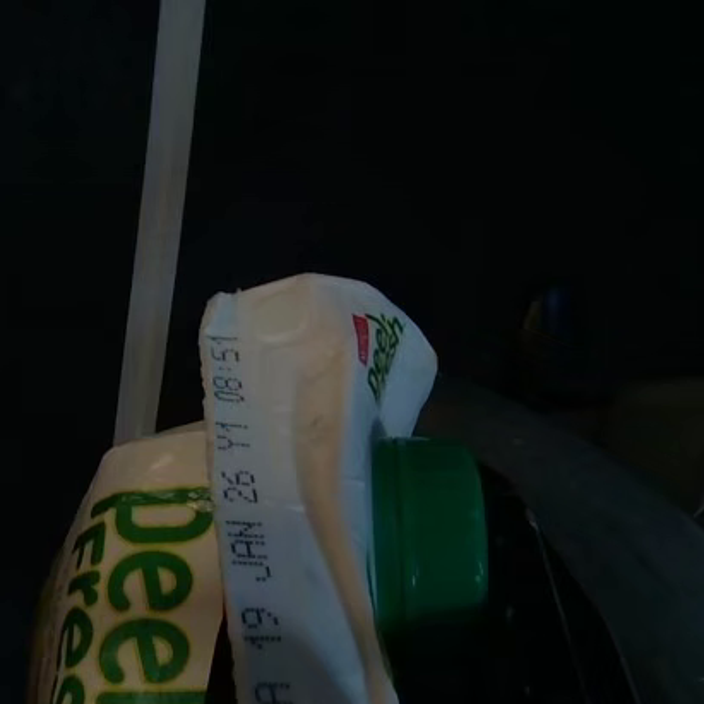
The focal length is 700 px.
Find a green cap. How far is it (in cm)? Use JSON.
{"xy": [429, 574], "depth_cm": 7.3}
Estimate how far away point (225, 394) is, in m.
0.08
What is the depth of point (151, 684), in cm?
8.8
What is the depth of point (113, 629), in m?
0.09
